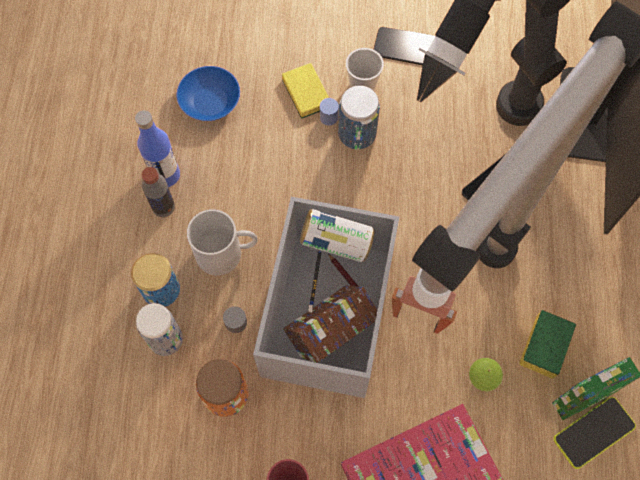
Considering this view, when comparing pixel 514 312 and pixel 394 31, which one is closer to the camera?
pixel 514 312

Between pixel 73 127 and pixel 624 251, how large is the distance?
1162mm

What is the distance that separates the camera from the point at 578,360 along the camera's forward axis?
156.9 cm

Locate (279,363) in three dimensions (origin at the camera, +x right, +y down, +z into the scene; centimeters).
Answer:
(-6.9, 21.1, 142.1)

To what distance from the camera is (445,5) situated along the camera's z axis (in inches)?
73.75

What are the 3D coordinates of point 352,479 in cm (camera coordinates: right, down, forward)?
(5.7, 42.1, 145.8)

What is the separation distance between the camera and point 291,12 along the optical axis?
186.7cm

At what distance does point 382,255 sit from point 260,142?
1.170 ft

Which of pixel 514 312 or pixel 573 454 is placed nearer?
pixel 573 454

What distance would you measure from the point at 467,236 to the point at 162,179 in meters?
0.734

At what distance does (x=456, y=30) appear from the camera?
1.406 metres

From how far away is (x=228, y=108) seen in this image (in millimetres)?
1761

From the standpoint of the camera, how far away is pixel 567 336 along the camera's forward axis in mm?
1545

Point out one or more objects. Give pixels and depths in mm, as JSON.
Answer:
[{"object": "sponge", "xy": [305, 89], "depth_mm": 1763}]

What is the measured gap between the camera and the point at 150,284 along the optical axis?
4.957 feet

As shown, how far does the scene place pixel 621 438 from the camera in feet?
4.947

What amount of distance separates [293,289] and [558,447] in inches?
22.47

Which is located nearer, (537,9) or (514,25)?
(537,9)
